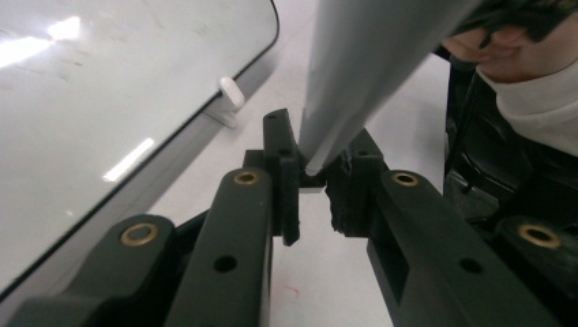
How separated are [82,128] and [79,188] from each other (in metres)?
0.03

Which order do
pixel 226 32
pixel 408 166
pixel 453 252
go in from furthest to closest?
pixel 408 166 > pixel 226 32 > pixel 453 252

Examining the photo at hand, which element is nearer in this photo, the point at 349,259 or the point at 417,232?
the point at 417,232

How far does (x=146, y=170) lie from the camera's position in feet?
0.61

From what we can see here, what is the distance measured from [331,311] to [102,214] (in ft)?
0.46

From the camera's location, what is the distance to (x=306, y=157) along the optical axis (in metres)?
0.09

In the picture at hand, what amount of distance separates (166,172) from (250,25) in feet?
0.44

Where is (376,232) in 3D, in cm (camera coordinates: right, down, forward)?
(2.5, 2.0, 8.4)

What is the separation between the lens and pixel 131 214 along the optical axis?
16.6cm

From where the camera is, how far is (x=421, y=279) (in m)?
0.06

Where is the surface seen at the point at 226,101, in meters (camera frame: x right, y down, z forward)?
(-0.043, -0.043, 0.206)

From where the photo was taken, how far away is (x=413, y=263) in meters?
0.06

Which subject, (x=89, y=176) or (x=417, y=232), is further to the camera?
(x=89, y=176)

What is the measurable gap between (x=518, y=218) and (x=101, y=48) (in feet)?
0.58

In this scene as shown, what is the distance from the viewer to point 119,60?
15.0 cm

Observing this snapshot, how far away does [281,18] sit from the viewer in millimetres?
353

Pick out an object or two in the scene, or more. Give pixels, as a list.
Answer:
- white marker (368, 61)

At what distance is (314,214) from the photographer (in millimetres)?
208
